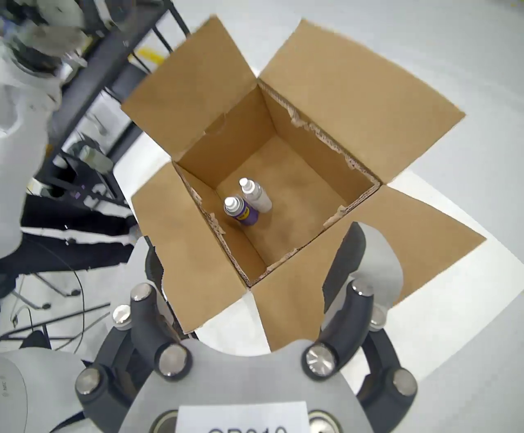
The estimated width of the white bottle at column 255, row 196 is 4 centimetres.
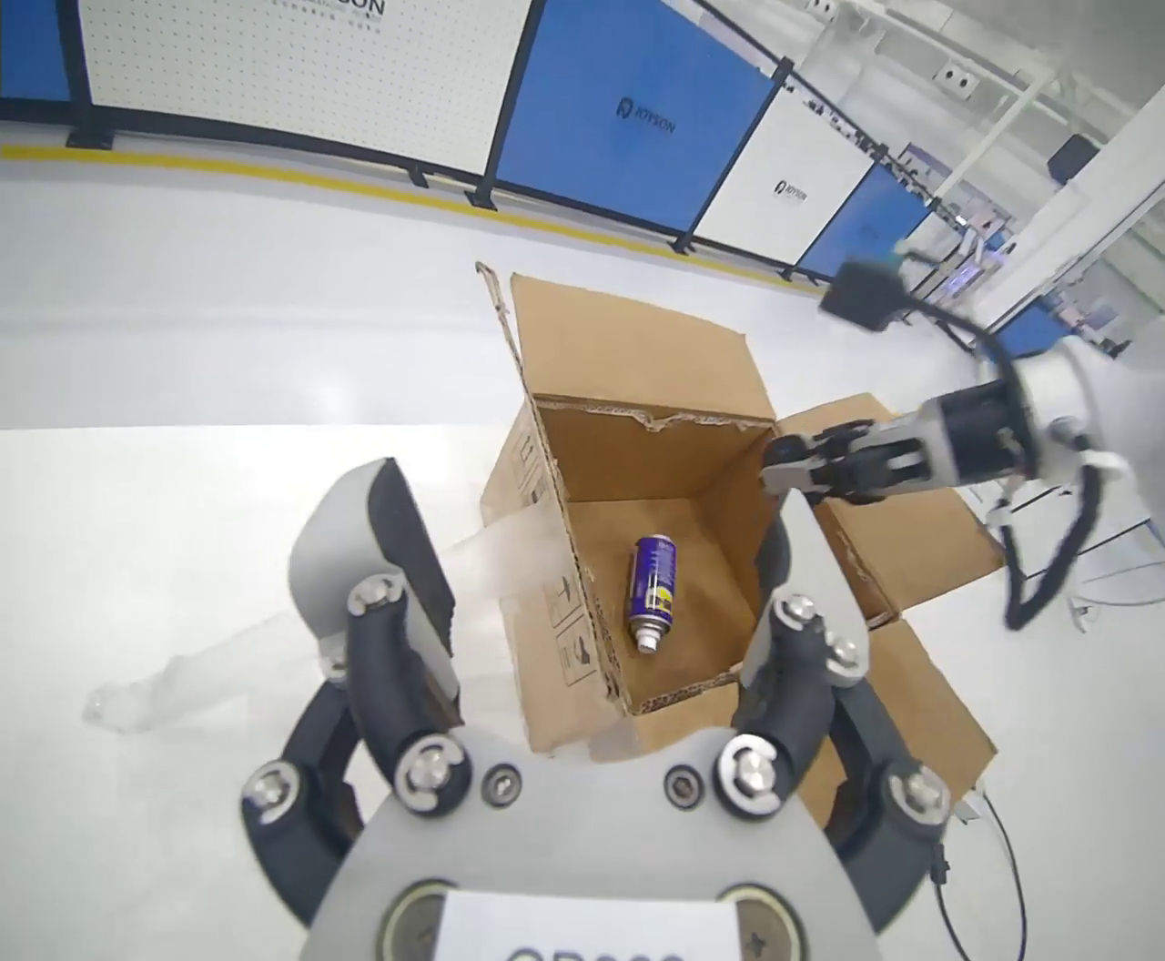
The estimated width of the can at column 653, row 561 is 4 centimetres.
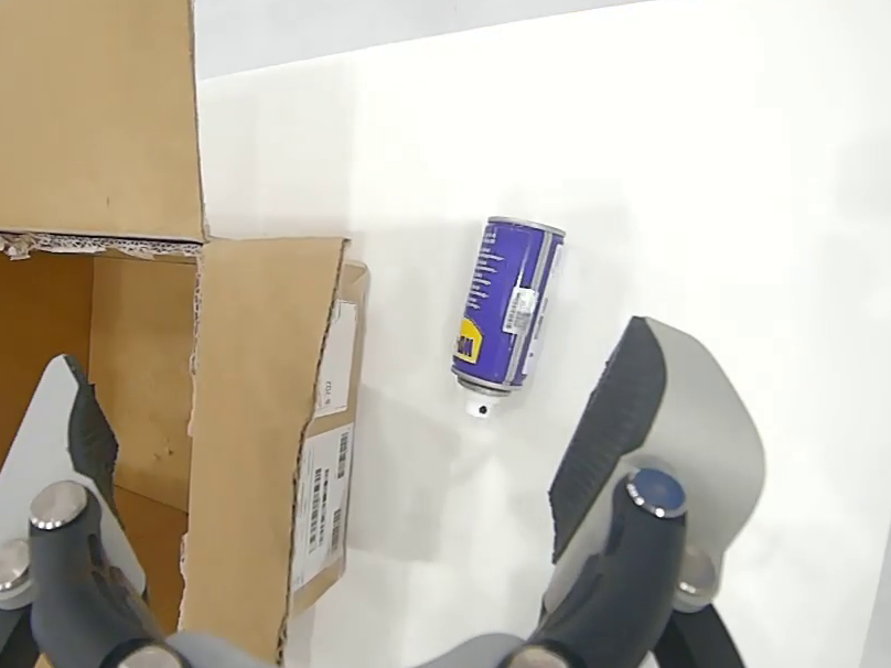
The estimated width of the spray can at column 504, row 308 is 4 centimetres.
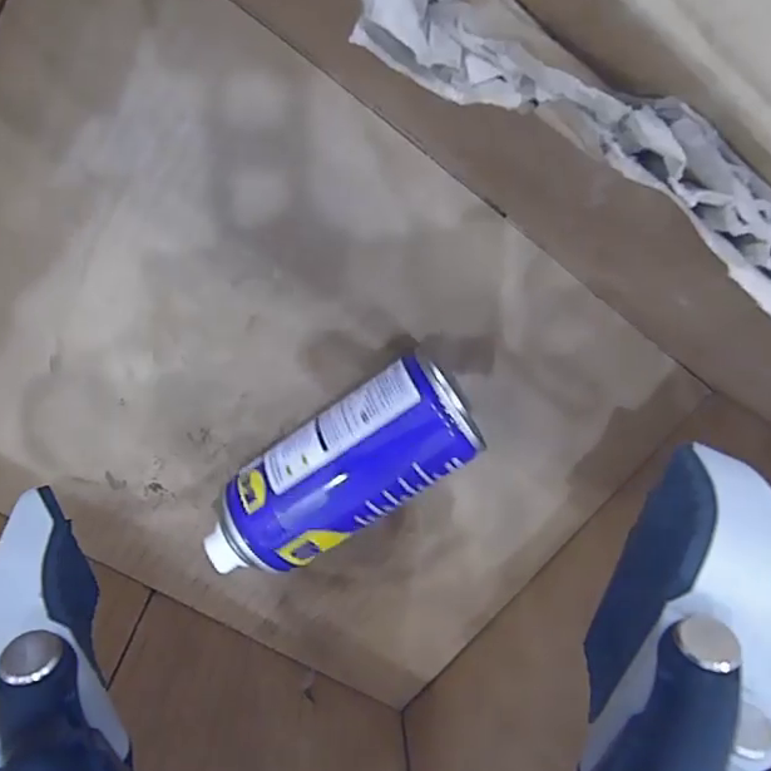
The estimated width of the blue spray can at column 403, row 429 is 5 centimetres.
